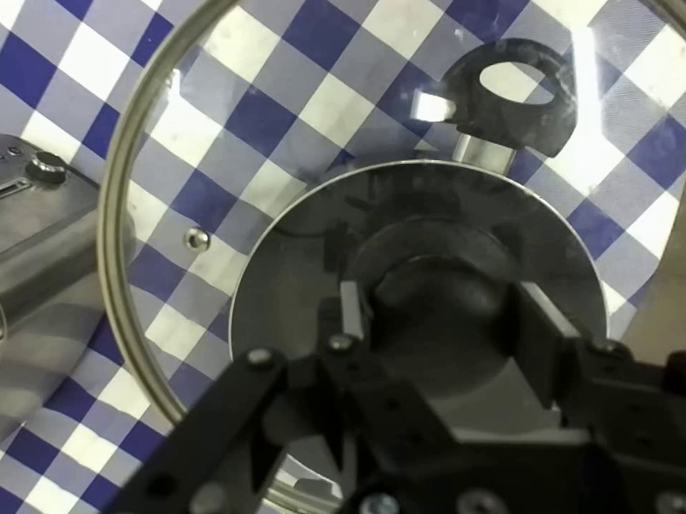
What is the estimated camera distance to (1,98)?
416 millimetres

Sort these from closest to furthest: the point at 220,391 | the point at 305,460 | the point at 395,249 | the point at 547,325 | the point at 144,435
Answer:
the point at 220,391, the point at 547,325, the point at 395,249, the point at 305,460, the point at 144,435

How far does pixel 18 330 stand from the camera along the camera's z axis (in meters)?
0.316

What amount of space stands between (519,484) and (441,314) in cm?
6.8

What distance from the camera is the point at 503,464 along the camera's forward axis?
0.091m

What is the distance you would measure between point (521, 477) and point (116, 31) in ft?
1.381

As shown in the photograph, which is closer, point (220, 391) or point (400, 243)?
point (220, 391)

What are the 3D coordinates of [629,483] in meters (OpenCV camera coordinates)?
(0.042, 0.033, 0.077)

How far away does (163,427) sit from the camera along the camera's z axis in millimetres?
503

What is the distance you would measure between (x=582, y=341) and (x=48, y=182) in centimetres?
38.0

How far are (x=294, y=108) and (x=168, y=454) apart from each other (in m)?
0.341

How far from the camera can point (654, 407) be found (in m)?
0.097

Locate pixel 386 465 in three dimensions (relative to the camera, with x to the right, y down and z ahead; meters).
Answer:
(0.007, 0.034, 0.085)

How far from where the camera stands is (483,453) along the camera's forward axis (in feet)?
0.298

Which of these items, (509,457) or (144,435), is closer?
(509,457)

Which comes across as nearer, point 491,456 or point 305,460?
point 491,456

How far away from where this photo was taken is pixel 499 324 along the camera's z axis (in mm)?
154

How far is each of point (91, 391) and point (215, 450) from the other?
1.540 feet

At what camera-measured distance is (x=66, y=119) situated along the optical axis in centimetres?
41.7

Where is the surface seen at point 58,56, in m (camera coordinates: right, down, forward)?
(-0.220, -0.155, 0.404)

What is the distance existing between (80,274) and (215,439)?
323 millimetres

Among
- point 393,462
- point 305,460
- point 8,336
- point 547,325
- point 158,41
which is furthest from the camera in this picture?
point 158,41

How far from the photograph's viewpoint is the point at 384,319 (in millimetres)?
153
